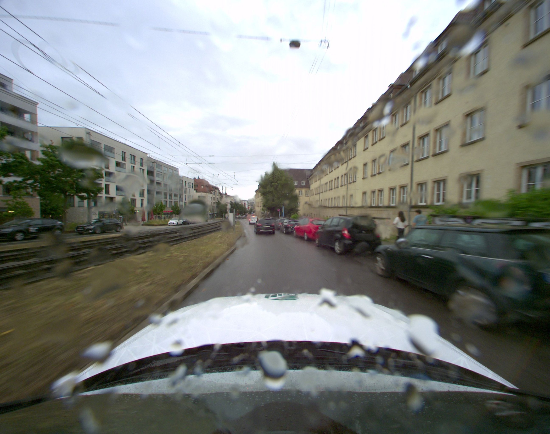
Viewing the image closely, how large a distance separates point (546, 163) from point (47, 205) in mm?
59095

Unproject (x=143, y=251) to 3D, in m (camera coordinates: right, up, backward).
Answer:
(-5.16, -1.36, -7.87)

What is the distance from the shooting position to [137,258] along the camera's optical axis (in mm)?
6490

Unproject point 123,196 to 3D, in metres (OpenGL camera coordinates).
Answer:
(-39.06, 4.68, -51.62)

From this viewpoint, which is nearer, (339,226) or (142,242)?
(339,226)

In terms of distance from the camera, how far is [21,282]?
4275 millimetres

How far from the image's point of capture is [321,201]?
55.0 meters

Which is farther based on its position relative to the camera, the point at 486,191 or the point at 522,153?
the point at 486,191

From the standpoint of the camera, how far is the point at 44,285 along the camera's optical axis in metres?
3.96

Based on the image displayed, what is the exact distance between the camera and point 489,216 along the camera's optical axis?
23.2 ft

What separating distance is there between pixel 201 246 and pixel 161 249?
5.20 ft

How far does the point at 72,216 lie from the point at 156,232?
3596 cm

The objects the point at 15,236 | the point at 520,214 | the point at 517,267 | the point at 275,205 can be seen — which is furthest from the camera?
the point at 275,205

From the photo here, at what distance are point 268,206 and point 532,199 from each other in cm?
3975

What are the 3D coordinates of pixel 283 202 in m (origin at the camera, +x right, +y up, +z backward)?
(1.05, 2.91, -47.22)

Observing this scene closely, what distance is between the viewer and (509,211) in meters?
7.54

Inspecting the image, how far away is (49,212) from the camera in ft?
118

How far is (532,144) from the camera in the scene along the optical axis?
9.69m

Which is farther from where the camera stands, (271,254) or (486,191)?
(486,191)

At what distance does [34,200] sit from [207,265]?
1795 inches

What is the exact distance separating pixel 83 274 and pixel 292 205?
4345cm

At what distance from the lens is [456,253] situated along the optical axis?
3290 mm

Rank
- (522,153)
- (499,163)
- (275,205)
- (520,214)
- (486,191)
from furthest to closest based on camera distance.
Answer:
(275,205) > (486,191) > (499,163) > (522,153) > (520,214)
